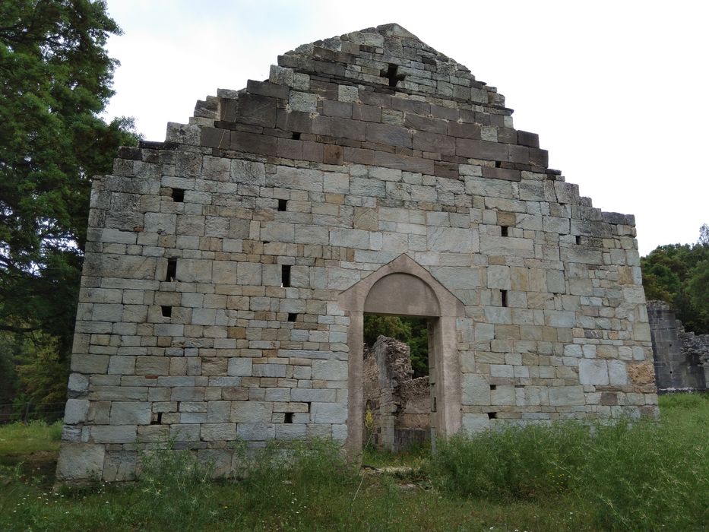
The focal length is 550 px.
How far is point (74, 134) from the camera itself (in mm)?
10008

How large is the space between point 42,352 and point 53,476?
16.6 m

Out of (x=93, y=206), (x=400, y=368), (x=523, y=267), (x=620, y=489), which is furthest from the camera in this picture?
(x=400, y=368)

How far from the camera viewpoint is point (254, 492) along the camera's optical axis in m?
6.09

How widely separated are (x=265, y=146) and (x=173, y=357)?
333 cm

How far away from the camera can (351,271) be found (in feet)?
26.6

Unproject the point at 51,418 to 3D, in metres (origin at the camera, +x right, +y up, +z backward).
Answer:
(-9.00, -4.52, -16.44)

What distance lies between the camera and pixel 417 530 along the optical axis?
522 centimetres

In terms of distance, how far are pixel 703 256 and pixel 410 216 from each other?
3473cm

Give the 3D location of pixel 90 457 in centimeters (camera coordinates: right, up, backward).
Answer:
(-319, -231, -668)

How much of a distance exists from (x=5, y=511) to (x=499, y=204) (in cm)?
762

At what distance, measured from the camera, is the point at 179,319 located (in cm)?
736

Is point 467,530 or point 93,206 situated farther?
point 93,206

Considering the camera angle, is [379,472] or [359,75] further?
[359,75]

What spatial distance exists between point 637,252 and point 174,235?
25.2 ft

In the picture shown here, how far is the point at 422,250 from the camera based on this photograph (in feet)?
28.0

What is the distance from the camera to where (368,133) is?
8805 millimetres

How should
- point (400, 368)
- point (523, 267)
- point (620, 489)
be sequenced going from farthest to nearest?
point (400, 368), point (523, 267), point (620, 489)

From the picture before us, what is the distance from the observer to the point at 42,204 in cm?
888

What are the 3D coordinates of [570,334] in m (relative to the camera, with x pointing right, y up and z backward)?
(3.43, -1.09, -8.81)

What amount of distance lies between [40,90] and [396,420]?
9.85 meters

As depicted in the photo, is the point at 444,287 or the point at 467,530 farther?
the point at 444,287

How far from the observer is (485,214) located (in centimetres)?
902
